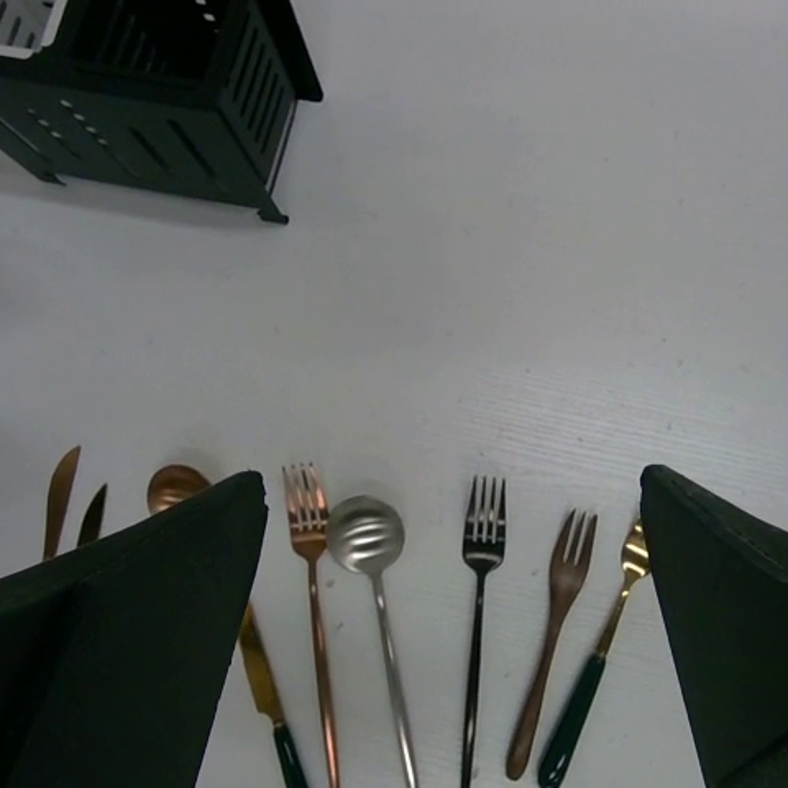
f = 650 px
the copper fork at (572, 557) lateral offset from the gripper axis ... right: 7 centimeters
approach-axis distance from fingertips to the copper fork at (572, 557) ... 10 centimeters
range to the black container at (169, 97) from gripper tips ... 30 centimeters
camera range to the dark fork at (488, 508) ... 41 centimeters
left or right from the jaws to the dark fork at (488, 508) ... right
the gold fork at (304, 496) lateral side vs the fingertips ... left
